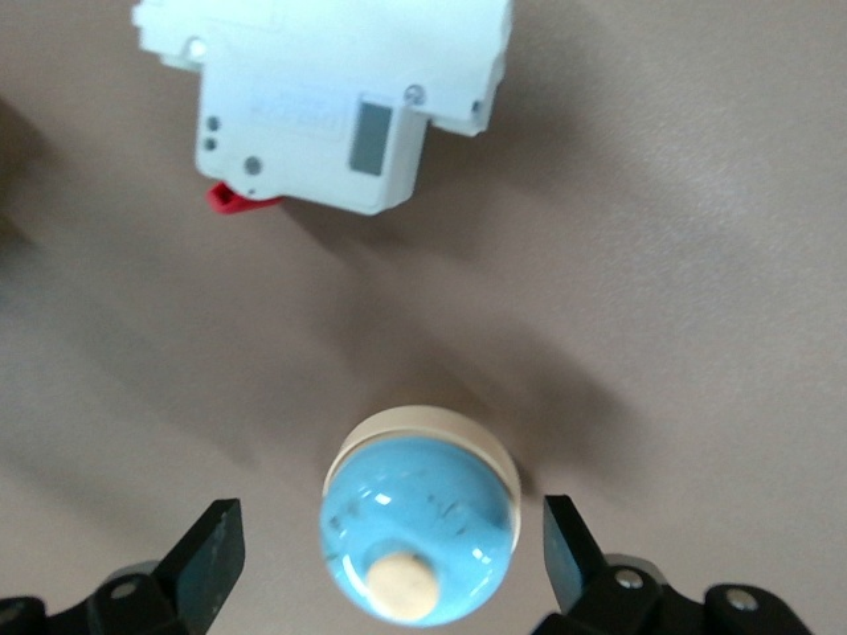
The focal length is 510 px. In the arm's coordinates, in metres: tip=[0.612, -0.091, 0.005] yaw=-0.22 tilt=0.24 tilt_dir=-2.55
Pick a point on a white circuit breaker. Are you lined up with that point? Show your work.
White circuit breaker: pixel (322, 91)
Where the gripper would land: (392, 505)
Gap right in the image ≈ -0.006 m
Gap up in the image ≈ 0.120 m
Image right, in the arm's axes = (cos(yaw), sin(yaw)) = (cos(-0.22), sin(-0.22)) = (0.976, -0.218)
Image up, in the arm's axes = (-sin(yaw), cos(yaw)) = (0.218, 0.976)
Move = gap right · image right + gap up · image up = -0.006 · (0.976, -0.218) + 0.120 · (0.218, 0.976) = (0.020, 0.118) m
New position = tip + move = (0.612, -0.091) + (0.020, 0.118) = (0.632, 0.027) m
Length of the move = √(0.020² + 0.118²) = 0.120 m
Lined up (within 0.02 m)? 0.120 ≥ 0.02, so no
